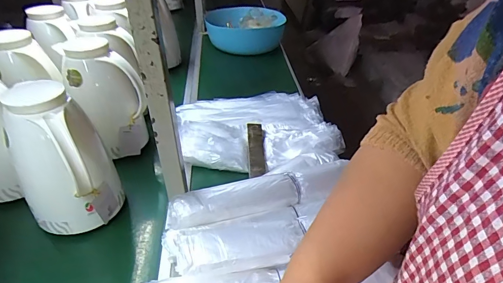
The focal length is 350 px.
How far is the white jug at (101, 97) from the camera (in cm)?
80.0
